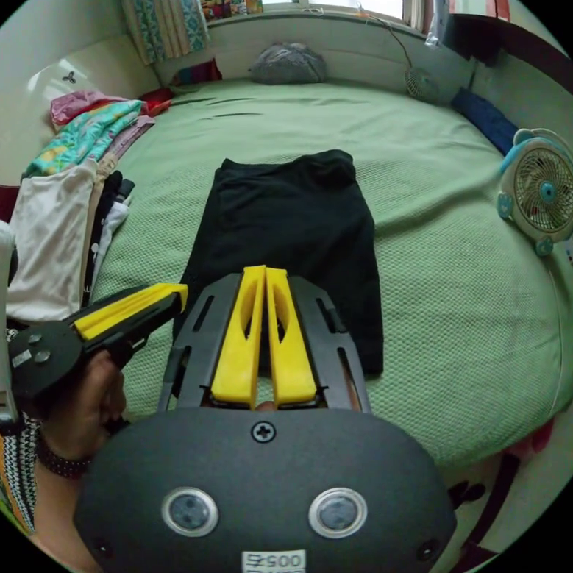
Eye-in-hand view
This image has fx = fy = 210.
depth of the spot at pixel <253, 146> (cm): 44.9
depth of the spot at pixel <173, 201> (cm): 36.5
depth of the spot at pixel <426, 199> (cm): 33.6
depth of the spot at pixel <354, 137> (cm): 47.5
